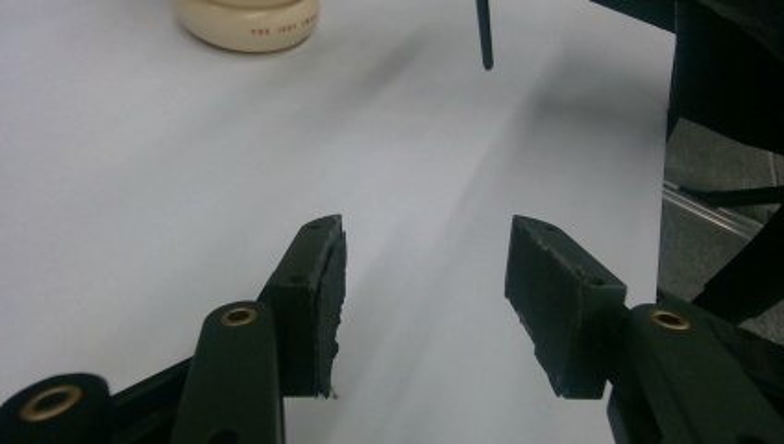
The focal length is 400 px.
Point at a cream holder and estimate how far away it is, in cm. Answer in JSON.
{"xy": [250, 24], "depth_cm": 25.8}
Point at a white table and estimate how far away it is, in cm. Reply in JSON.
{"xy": [169, 167], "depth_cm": 21.4}
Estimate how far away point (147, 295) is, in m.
0.173
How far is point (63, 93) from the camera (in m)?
0.231
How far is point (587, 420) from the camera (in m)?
0.176
